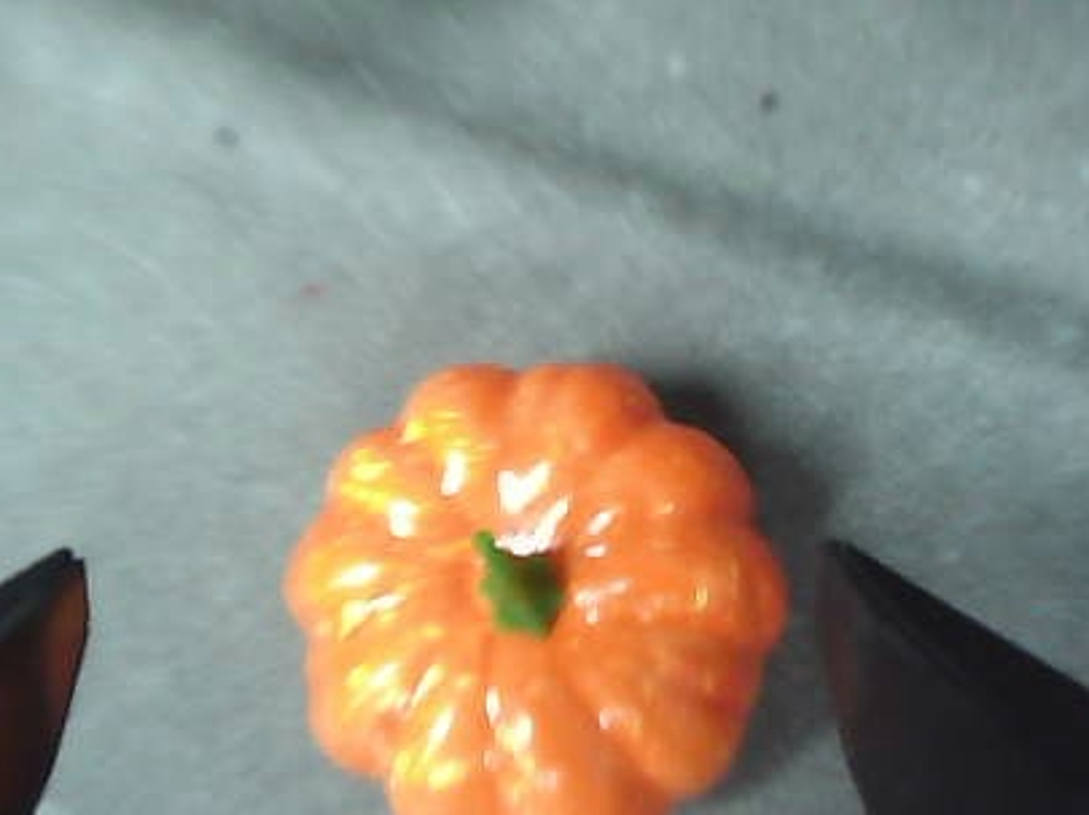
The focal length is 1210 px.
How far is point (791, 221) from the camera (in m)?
0.232
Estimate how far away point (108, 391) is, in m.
0.260
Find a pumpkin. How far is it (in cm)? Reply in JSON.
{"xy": [539, 609], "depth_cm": 17.1}
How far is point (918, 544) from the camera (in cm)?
21.2
